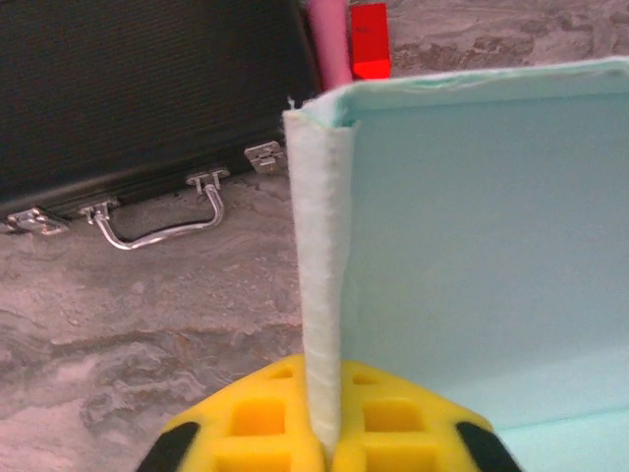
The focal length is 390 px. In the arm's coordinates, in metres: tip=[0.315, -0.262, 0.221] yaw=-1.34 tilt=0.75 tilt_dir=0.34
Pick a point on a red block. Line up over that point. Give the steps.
Red block: pixel (370, 29)
Spot straight below the gripper: (352, 363)
Gap right in the image ≈ 0.023 m
Gap up in the image ≈ 0.264 m
Image right, in the arm's axes = (cos(yaw), sin(yaw)) = (cos(-1.34), sin(-1.34)) = (0.229, -0.973)
Image up, in the arm's axes = (-sin(yaw), cos(yaw)) = (0.973, 0.229)
Move = gap right · image right + gap up · image up = 0.023 · (0.229, -0.973) + 0.264 · (0.973, 0.229) = (0.262, 0.038) m
New position = tip + move = (0.315, -0.262) + (0.262, 0.038) = (0.577, -0.224) m
Distance to move = √(0.262² + 0.038²) = 0.265 m
Lined up before moving (within 0.02 m)? 0.265 ≥ 0.02, so no
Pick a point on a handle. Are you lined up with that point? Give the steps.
Handle: pixel (206, 182)
Spot straight below the gripper: (352, 363)
Gap right in the image ≈ -0.111 m
Gap up in the image ≈ 0.137 m
Image right, in the arm's axes = (cos(yaw), sin(yaw)) = (cos(-1.34), sin(-1.34)) = (0.229, -0.973)
Image up, in the arm's axes = (-sin(yaw), cos(yaw)) = (0.973, 0.229)
Move = gap right · image right + gap up · image up = -0.111 · (0.229, -0.973) + 0.137 · (0.973, 0.229) = (0.108, 0.139) m
New position = tip + move = (0.315, -0.262) + (0.108, 0.139) = (0.423, -0.123) m
Distance to move = √(0.108² + 0.139²) = 0.176 m
Lined up (within 0.02 m)? 0.176 ≥ 0.02, so no
